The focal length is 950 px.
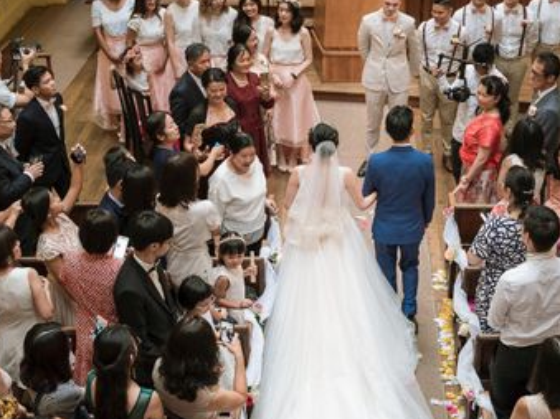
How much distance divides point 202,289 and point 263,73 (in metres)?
3.41

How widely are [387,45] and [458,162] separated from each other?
1.09m

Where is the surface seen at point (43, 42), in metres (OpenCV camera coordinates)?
(-2.80, -1.99, 11.64)

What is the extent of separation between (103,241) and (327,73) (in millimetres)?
5479

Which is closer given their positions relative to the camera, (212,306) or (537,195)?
(212,306)

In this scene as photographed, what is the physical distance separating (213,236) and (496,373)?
1.85m

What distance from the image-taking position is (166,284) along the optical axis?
487 centimetres

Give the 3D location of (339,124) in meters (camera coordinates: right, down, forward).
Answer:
(0.57, -0.81, 9.05)

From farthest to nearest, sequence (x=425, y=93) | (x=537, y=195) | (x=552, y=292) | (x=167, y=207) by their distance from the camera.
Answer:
(x=425, y=93), (x=537, y=195), (x=167, y=207), (x=552, y=292)

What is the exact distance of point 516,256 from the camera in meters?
4.94

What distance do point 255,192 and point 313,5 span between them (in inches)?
233

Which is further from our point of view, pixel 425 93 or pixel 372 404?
pixel 425 93

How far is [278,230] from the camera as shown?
642 cm

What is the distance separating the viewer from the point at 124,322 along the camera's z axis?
4545 mm

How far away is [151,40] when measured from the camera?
8.10 meters

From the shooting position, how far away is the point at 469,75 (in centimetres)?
730

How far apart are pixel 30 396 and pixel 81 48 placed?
7550mm

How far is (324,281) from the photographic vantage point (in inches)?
219

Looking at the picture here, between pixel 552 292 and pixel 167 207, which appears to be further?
pixel 167 207

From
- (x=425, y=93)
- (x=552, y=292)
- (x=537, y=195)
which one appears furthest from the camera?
(x=425, y=93)

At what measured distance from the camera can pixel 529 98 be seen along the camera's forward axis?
9292mm

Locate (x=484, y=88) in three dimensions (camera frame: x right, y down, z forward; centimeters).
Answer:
(134, -79, 617)

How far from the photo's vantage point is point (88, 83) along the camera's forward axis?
1035 cm
